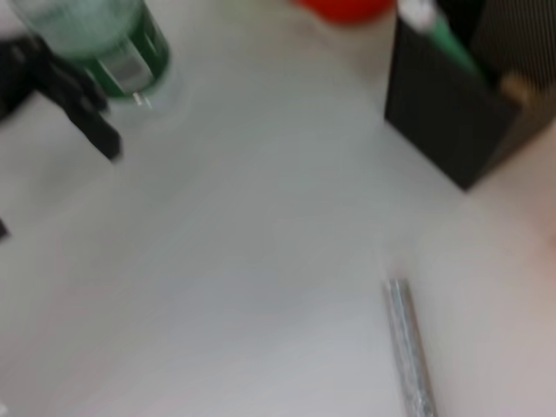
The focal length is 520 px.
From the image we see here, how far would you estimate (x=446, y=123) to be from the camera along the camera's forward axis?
26.4 cm

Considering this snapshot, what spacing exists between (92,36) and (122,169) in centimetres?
9.9

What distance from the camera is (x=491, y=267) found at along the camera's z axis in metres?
0.292

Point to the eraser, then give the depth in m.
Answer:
[519, 87], 0.306 m

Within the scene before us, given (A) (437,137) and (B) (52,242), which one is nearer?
(A) (437,137)

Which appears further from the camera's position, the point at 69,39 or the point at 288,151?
the point at 288,151

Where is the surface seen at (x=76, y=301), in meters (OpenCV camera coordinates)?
(-0.123, 0.055, 0.314)

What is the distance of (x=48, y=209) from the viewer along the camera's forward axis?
336 mm

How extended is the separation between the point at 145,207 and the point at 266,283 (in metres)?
0.092

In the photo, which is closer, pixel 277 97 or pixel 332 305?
pixel 332 305

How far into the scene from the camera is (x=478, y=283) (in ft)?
0.949

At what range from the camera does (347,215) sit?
0.311m

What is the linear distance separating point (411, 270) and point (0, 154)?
276mm

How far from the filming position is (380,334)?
28.7cm

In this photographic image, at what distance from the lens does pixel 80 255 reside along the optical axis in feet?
1.060

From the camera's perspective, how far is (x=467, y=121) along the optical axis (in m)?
0.245

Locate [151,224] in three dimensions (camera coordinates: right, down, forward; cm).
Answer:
(-8.1, 0.9, 32.4)

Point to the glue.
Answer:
(452, 39)

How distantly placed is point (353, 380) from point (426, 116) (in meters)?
0.144
